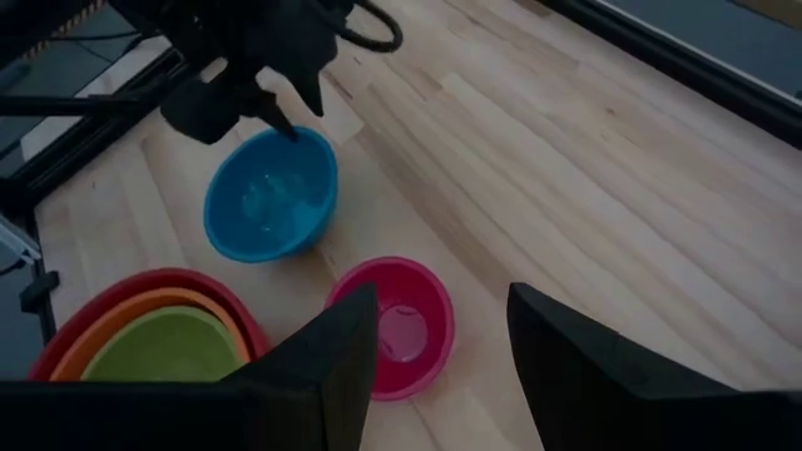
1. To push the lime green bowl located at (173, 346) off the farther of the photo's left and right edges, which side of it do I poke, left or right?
Left
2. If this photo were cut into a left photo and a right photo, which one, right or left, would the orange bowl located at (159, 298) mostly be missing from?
Right
